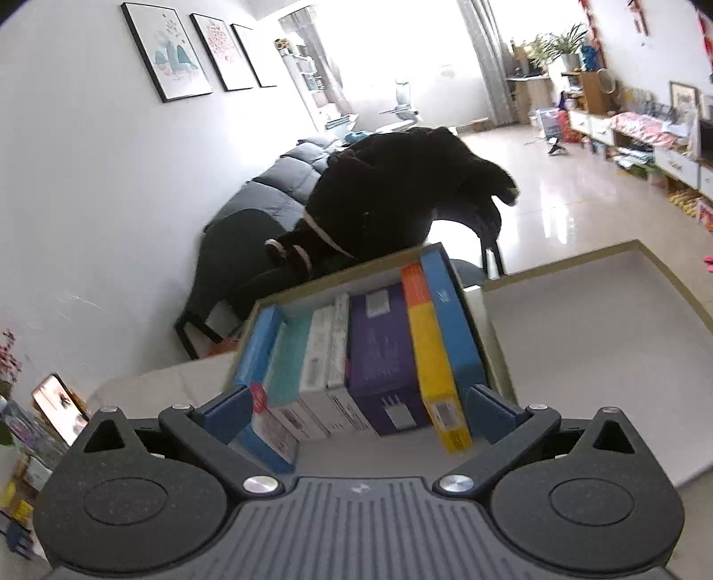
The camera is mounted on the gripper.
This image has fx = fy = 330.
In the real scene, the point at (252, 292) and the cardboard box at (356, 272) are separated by 97.5 cm, point to point.
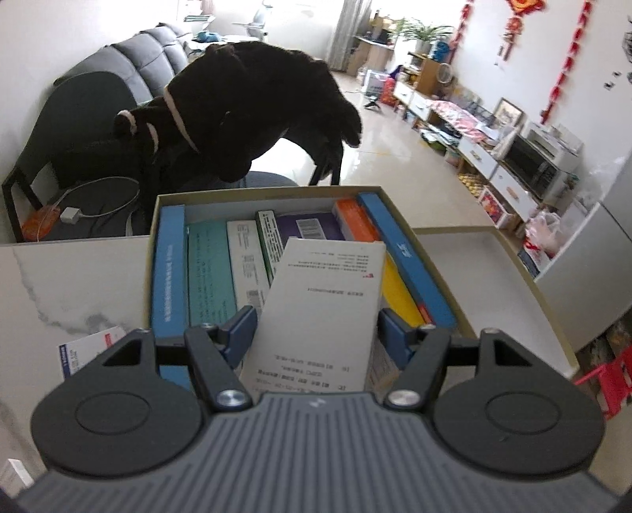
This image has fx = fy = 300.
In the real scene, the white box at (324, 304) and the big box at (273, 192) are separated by 17.5 cm, point to point.
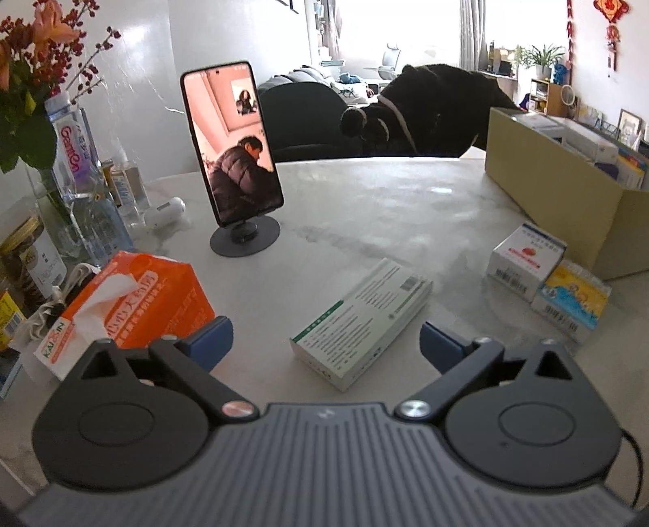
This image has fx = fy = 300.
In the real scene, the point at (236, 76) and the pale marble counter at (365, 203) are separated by 22.6 cm, point to point.
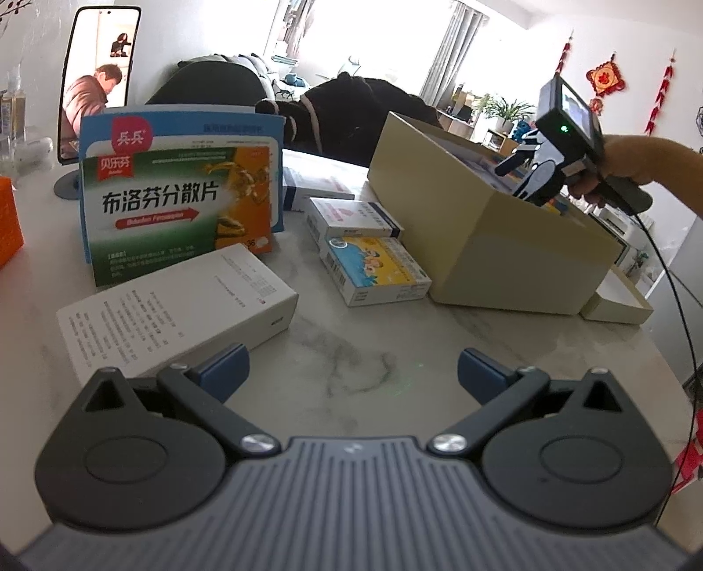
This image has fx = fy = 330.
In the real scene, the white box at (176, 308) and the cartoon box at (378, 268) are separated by 16.2 cm, point to point.
